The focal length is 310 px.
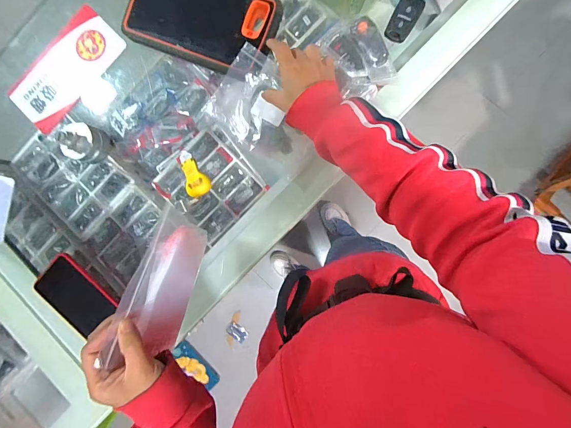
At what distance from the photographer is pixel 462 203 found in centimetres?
29.4

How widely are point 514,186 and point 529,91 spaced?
0.364 meters

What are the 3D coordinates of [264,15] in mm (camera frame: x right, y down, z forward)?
(-30, -273, 403)

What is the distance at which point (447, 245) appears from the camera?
30.6 centimetres

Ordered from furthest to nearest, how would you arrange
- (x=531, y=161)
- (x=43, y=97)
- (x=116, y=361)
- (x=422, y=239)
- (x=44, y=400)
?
(x=531, y=161), (x=44, y=400), (x=43, y=97), (x=422, y=239), (x=116, y=361)

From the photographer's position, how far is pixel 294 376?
25.4cm

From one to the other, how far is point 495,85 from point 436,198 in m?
1.246

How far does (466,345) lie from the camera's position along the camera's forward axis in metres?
0.192

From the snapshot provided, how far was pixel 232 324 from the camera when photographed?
1.325m

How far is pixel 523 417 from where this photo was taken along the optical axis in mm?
151

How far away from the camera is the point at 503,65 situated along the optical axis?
1.203 meters

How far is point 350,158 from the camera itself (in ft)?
1.080

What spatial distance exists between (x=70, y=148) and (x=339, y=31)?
1.317ft

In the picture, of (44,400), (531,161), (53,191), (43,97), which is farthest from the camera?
(531,161)

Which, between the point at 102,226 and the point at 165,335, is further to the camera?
the point at 102,226

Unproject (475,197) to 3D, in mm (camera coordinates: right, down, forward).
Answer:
(171, -16, 290)

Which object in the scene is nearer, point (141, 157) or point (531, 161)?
point (141, 157)

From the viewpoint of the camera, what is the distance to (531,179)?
48.29 inches

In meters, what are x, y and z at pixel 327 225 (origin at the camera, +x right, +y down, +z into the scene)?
(0.162, 0.040, 1.244)

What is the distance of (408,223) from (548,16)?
4.633 feet

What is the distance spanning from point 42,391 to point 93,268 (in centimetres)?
40.1

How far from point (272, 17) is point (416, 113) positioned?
103.5 cm

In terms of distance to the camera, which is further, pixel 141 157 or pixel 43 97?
pixel 141 157
